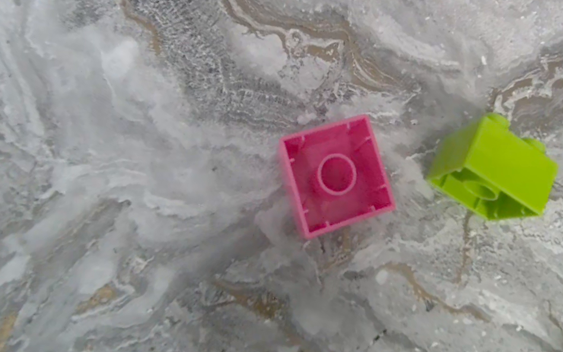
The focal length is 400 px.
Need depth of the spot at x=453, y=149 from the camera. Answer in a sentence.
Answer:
The spot at x=453, y=149 lies at roughly 14.3 cm from the camera.
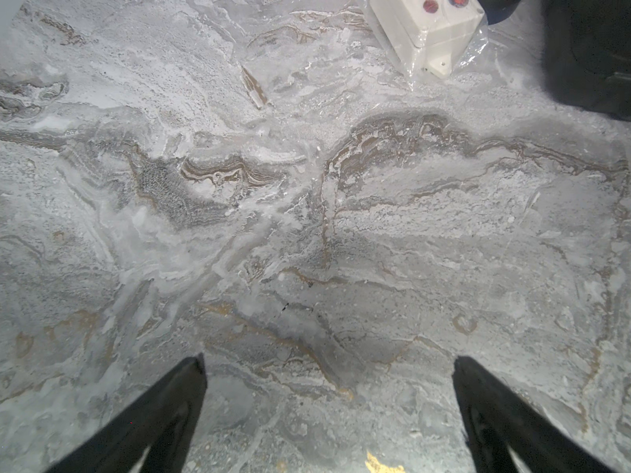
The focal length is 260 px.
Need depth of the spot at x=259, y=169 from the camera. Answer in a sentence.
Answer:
The spot at x=259, y=169 lies at roughly 21.3 cm from the camera.
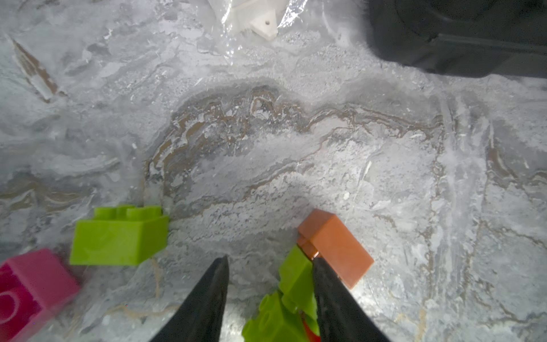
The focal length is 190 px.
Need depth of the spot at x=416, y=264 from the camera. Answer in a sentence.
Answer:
The spot at x=416, y=264 lies at roughly 13.1 cm from the camera.
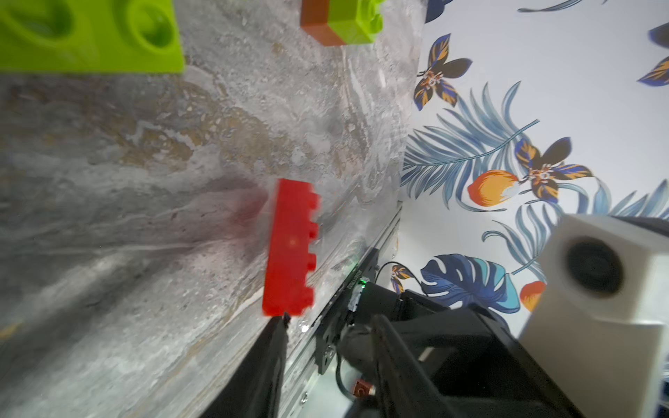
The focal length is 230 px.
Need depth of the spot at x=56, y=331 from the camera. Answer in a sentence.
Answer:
The spot at x=56, y=331 lies at roughly 7.5 cm from the camera.
